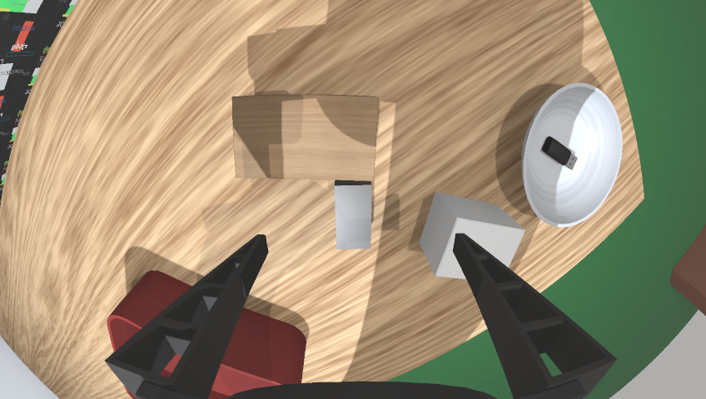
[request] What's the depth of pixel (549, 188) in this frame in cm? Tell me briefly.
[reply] Roughly 21.3 centimeters from the viewpoint.
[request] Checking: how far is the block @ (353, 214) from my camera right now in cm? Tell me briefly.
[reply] Estimated at 19.4 centimeters.
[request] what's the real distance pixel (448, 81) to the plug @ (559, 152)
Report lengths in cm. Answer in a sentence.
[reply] It's about 11.0 centimeters.
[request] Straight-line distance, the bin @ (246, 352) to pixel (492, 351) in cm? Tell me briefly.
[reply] About 158.7 centimeters, straight-line.
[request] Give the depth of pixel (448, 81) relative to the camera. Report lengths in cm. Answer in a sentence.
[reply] Pixel (448, 81) sits about 18.8 centimeters away.
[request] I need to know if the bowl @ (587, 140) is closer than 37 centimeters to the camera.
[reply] yes
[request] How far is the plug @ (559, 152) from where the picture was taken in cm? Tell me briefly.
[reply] Maybe 19.4 centimeters.
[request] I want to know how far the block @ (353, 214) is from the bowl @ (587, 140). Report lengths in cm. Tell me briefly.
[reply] 21.7 centimeters or so.
